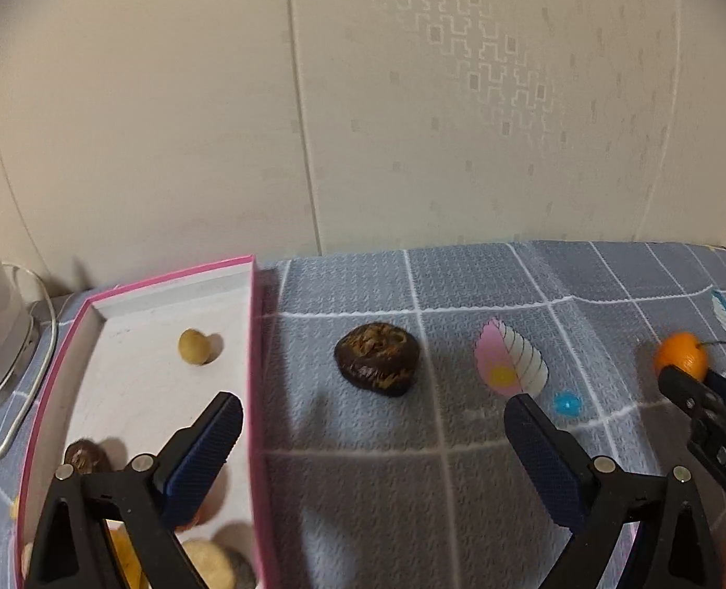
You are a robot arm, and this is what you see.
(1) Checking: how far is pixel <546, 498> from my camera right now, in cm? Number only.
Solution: 6.4
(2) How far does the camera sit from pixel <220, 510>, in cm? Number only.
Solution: 12.4
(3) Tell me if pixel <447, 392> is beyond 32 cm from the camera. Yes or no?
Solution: no
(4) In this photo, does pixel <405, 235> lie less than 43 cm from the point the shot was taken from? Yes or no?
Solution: yes
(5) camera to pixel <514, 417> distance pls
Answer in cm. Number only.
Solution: 9.3
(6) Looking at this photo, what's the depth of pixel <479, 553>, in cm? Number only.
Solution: 10.3
